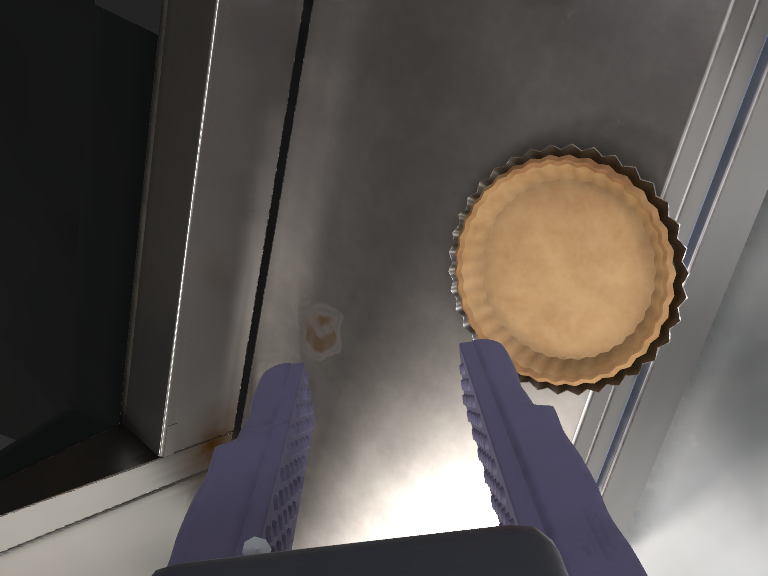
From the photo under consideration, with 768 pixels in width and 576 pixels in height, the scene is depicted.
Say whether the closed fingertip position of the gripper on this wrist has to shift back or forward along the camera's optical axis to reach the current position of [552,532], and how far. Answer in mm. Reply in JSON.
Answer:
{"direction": "back", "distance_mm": 75}

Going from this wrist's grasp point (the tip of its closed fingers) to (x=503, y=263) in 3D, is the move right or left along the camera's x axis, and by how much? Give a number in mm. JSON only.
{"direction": "right", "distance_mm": 120}

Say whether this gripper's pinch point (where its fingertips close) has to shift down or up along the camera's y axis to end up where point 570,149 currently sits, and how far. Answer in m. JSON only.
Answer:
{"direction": "up", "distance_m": 0.149}

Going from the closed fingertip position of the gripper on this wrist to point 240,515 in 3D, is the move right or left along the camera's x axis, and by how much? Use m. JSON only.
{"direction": "left", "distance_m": 0.024}

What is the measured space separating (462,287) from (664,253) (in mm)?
200

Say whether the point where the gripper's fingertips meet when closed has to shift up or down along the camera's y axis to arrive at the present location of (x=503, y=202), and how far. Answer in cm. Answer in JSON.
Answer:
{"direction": "up", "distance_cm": 10.9}

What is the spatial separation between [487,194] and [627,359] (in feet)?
0.662

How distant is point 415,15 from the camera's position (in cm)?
69.5

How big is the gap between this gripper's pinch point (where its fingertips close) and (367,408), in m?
0.653

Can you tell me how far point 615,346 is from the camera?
591mm

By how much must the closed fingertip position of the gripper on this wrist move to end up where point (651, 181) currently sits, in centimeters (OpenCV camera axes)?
(23.4, -11.7, 39.9)

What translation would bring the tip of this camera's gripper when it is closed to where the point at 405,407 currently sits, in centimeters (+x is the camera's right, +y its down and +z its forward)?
(2.5, 11.8, 60.2)

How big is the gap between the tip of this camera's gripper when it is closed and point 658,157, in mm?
479

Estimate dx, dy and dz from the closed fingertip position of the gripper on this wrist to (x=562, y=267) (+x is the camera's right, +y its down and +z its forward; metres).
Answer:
(0.169, -0.044, 0.447)

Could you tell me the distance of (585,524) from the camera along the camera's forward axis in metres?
0.093

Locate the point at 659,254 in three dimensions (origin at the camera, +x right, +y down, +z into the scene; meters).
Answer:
(0.234, -0.028, 0.548)

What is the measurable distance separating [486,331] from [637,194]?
200 mm

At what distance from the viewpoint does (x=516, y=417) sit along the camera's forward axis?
12.3 centimetres

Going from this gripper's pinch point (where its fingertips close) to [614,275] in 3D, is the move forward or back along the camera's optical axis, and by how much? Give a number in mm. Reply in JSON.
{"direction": "forward", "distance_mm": 418}

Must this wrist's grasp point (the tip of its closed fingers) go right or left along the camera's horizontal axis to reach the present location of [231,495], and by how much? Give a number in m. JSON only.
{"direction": "left", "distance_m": 0.027}
